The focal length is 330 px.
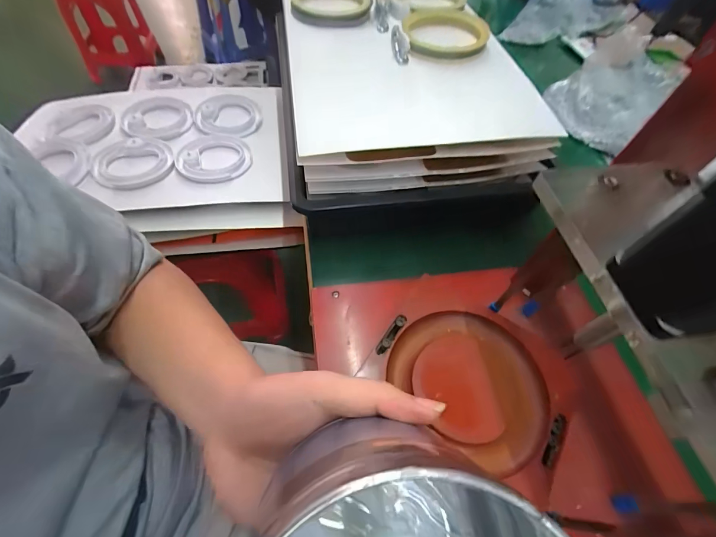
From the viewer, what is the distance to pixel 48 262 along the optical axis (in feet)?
0.690

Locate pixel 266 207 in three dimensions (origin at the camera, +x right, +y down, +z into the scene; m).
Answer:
(-0.160, -0.108, 0.576)

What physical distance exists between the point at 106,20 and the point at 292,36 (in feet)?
5.906

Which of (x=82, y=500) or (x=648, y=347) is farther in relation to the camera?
(x=82, y=500)

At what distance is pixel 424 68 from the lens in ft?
1.595

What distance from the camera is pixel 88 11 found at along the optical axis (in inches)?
63.54

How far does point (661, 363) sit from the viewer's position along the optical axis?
0.143 metres

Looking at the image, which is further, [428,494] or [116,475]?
[116,475]

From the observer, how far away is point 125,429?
1.042 ft

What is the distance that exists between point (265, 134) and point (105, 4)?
1.704 metres

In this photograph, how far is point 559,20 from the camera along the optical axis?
802 millimetres

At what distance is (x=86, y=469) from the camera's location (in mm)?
272

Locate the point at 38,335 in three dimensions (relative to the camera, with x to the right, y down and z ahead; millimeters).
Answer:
(-198, 41, 202)

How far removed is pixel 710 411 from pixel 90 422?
39.0 centimetres

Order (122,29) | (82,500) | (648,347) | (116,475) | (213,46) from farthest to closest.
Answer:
1. (213,46)
2. (122,29)
3. (116,475)
4. (82,500)
5. (648,347)

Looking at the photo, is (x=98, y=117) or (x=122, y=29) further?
(x=122, y=29)

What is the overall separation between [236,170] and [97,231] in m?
0.370

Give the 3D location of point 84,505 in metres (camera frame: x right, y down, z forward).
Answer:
(-0.226, 0.196, 0.271)

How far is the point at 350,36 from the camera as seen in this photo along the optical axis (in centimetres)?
49.8

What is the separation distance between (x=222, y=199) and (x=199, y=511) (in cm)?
44.5

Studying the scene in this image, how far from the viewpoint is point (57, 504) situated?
250 millimetres

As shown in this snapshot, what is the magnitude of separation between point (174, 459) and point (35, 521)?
14.6 centimetres

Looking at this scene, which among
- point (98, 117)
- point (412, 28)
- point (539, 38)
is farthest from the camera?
point (539, 38)
